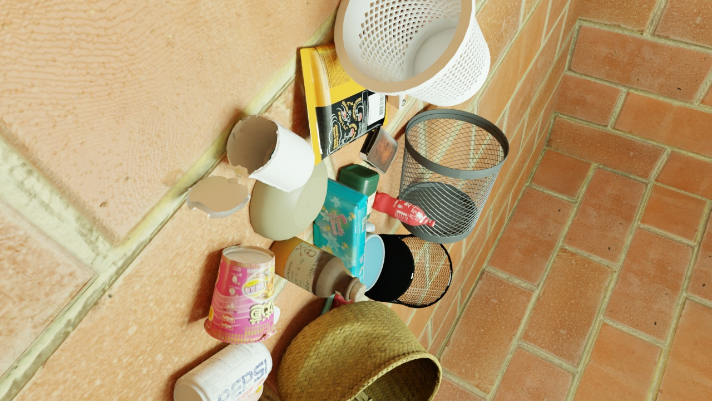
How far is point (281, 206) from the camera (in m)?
0.729
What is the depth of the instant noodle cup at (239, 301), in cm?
69.3
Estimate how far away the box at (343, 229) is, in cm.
89.7
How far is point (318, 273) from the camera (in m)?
0.758
